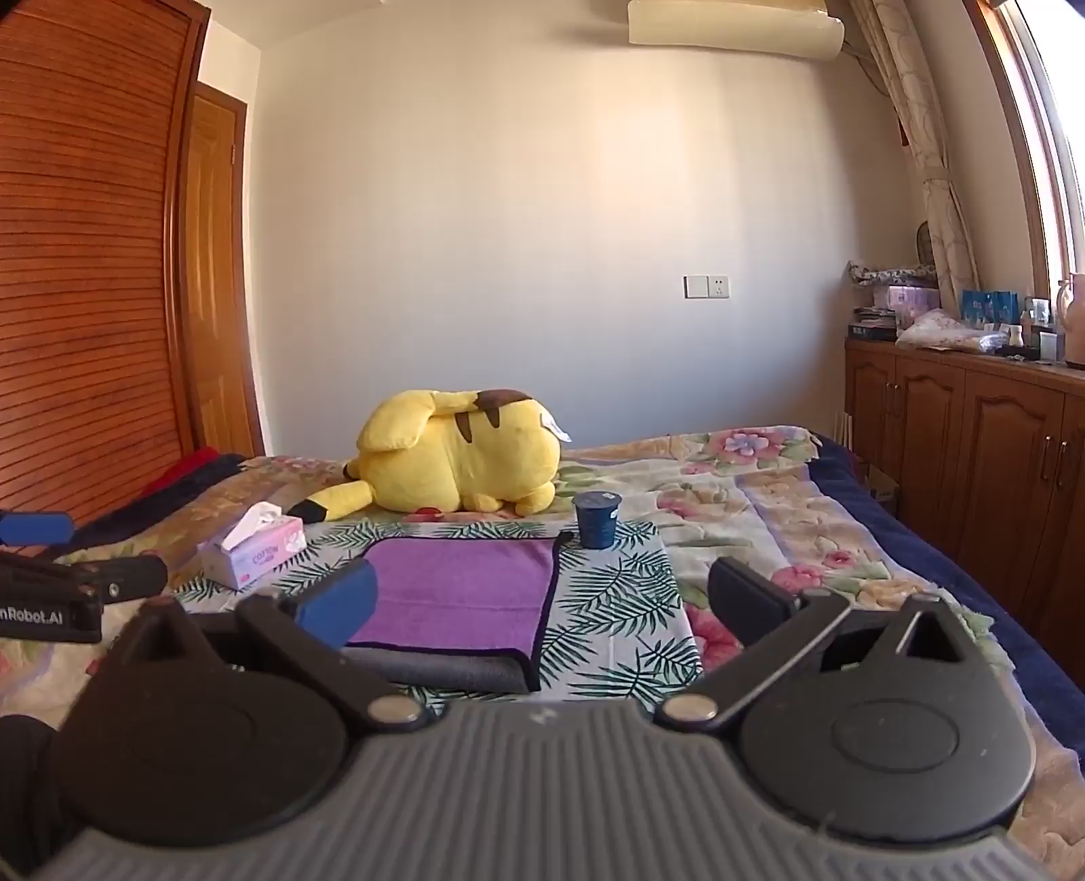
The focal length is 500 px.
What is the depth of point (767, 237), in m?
1.621
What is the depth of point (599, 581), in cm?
58.4
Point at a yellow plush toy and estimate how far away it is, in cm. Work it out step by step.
Position in the image: (446, 451)
Edge pixels: (426, 391), (430, 508)
Size in pixels = √((430 - 426)² + (508 - 391)²) = 117 px
True size ≈ 21.1 cm
Depth = focal length · true size / size in pixels = 500 · 21.1 / 117 = 90.2 cm
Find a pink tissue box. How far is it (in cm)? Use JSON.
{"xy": [280, 539], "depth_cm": 64.1}
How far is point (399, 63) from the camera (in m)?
1.573
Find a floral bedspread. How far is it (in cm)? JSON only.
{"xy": [740, 493], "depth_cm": 85.0}
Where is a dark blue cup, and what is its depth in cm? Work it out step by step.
Position in the image: (597, 509)
Edge pixels: (597, 491), (597, 549)
Size in pixels = 549 - 491 = 58 px
True size ≈ 7.9 cm
Depth = focal length · true size / size in pixels = 500 · 7.9 / 58 = 68.1 cm
